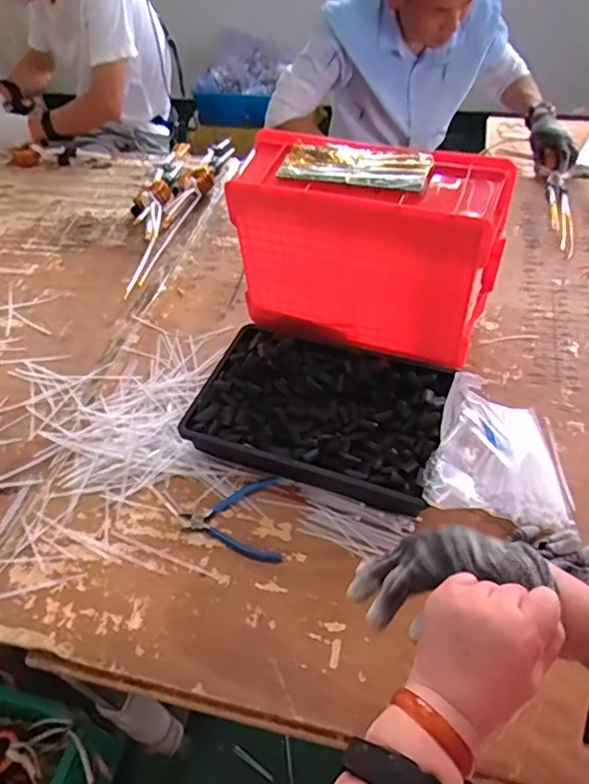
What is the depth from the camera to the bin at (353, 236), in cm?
92.4
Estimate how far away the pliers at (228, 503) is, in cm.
78.5
